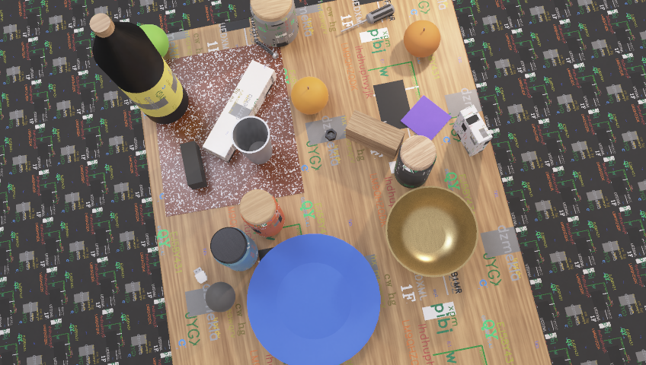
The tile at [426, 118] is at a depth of 113cm.
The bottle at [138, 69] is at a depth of 94cm.
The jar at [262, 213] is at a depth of 97cm.
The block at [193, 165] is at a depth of 109cm.
